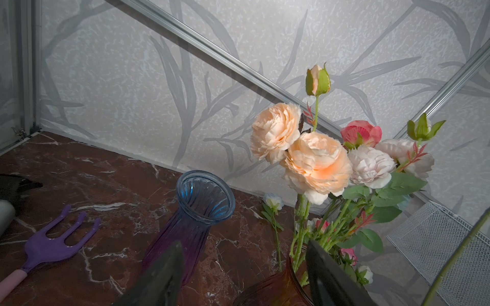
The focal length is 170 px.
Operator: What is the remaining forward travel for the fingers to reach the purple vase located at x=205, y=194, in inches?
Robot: About 7.4 in along the axis.
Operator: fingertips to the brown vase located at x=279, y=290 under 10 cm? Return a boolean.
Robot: false
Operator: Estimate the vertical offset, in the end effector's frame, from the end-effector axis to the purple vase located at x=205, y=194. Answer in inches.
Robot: Move 4.8 in down.
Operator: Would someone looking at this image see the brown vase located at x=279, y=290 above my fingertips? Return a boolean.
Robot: False.
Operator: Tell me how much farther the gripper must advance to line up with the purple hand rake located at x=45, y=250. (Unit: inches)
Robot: The purple hand rake located at x=45, y=250: 5.0 in.
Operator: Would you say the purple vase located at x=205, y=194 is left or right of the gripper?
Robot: From what I can see, left.
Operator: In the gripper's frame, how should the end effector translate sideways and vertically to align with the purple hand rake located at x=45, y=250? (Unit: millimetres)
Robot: It's 337 mm left and 182 mm down.
